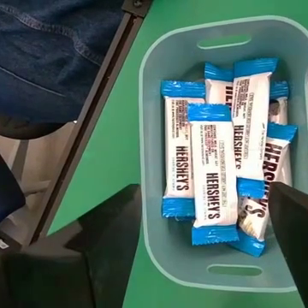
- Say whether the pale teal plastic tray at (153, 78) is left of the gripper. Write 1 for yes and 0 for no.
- 1
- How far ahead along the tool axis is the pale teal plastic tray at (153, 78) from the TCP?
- ~3.8 inches.
